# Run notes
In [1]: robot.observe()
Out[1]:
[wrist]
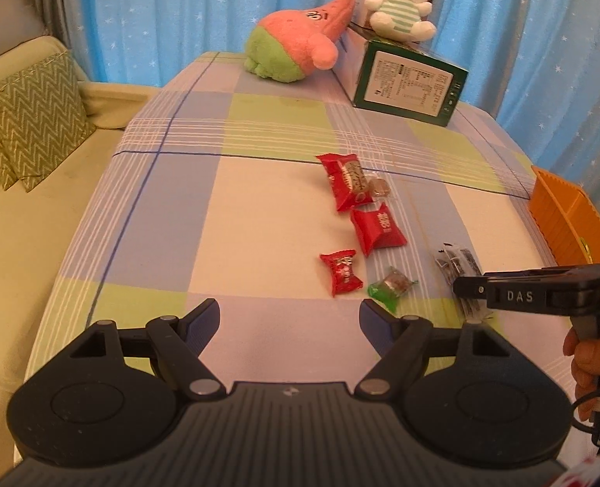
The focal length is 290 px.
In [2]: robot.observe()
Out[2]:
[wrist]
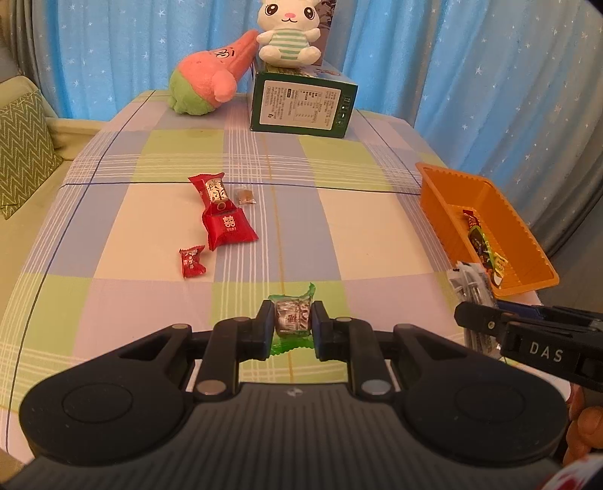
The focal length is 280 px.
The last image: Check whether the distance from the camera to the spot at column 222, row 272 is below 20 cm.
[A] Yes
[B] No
[B]
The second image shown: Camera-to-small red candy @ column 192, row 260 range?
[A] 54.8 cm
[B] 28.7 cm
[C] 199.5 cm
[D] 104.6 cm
[B]
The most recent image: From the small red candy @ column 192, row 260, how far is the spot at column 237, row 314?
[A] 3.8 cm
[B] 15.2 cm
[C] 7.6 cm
[C]
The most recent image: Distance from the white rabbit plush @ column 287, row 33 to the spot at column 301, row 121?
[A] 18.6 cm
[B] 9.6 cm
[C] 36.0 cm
[A]
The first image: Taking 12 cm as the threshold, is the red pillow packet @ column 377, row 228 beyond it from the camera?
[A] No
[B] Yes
[B]
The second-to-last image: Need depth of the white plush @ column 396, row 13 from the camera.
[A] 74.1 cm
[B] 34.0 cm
[B]
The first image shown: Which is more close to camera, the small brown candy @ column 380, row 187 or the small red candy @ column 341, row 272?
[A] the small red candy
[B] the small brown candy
[A]
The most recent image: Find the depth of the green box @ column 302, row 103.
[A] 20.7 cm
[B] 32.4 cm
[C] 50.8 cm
[C]
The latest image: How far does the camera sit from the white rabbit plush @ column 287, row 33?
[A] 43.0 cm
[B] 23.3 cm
[A]
